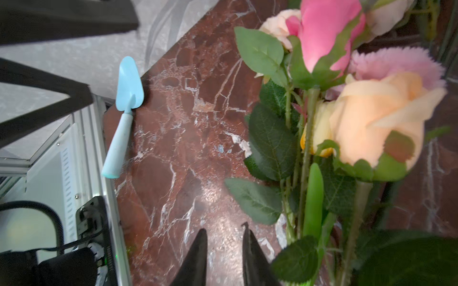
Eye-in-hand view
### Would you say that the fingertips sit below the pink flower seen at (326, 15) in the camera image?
Yes.

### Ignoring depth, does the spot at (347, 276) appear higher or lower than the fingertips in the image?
In the image, the spot at (347, 276) appears lower than the fingertips.

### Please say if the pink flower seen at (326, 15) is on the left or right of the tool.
Right, as far as I can tell.

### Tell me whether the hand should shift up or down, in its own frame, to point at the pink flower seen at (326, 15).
It's up in the gripper's frame.

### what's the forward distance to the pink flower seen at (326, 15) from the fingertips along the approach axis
7 centimeters forward.

